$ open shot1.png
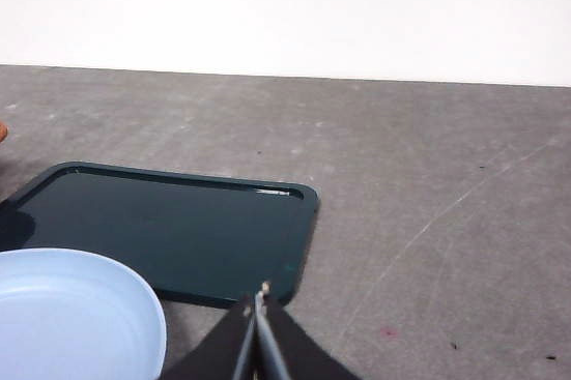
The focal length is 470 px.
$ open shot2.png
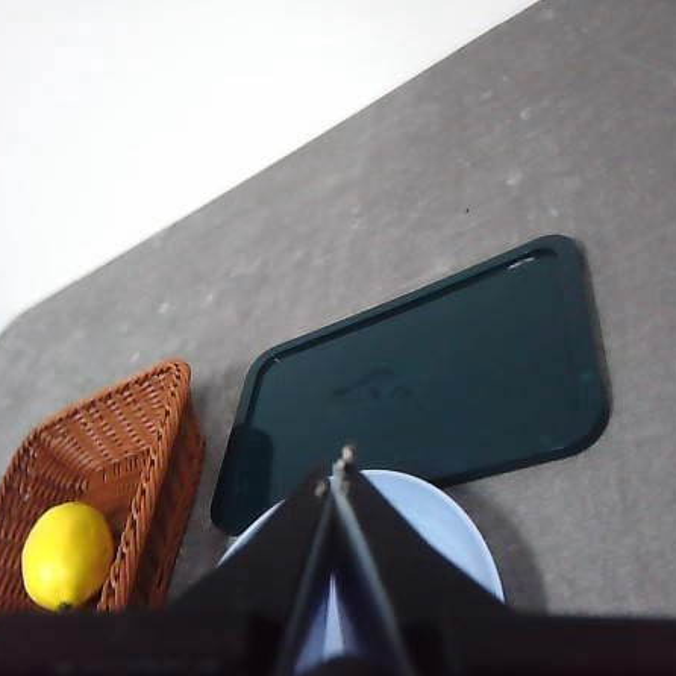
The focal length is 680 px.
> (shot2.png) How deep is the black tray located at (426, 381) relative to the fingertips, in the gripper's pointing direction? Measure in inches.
About 11.3 inches, forward only.
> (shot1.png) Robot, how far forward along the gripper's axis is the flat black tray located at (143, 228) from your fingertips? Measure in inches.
Approximately 9.7 inches.
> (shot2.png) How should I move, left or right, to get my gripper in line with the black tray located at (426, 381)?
Should be right.
